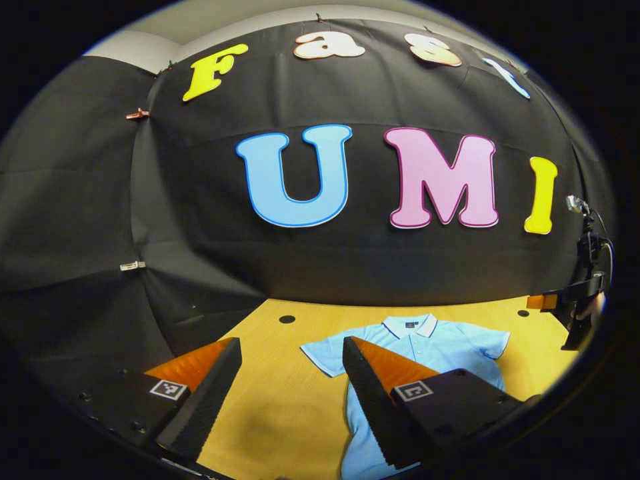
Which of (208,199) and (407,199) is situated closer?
(407,199)

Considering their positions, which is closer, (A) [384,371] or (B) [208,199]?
(A) [384,371]

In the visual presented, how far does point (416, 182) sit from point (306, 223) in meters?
0.33

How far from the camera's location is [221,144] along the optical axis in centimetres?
56.6

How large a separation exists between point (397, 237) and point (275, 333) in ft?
1.50

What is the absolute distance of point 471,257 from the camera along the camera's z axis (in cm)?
53.4

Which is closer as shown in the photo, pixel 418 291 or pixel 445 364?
pixel 445 364

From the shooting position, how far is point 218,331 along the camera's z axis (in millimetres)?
691

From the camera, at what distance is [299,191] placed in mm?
570

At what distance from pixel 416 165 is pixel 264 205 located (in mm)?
444

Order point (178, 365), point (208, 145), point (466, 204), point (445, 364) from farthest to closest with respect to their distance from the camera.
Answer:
point (208, 145) > point (466, 204) > point (445, 364) > point (178, 365)

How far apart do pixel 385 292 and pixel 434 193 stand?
36.6cm

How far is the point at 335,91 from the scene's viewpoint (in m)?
0.49

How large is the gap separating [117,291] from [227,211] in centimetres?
50.9

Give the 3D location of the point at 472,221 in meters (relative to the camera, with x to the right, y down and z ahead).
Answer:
(0.442, -0.063, 0.499)

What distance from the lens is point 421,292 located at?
61.4 centimetres

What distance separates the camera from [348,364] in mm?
128

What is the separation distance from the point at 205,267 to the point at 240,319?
25.6 cm

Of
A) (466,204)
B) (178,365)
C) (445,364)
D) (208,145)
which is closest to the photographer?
(178,365)

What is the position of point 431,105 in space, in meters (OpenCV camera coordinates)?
(0.351, -0.454, 0.451)

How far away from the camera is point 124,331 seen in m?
0.43

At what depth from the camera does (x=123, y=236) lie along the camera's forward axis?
49.4 cm

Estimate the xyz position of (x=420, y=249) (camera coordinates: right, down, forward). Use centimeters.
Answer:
(29.1, 2.8, 57.0)
